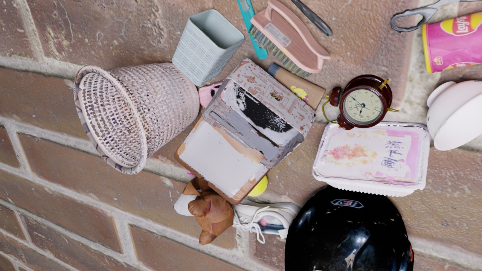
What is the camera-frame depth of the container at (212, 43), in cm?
67.1
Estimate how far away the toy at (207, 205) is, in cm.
81.2
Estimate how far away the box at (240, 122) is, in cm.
68.1
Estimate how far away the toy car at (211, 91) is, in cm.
73.5
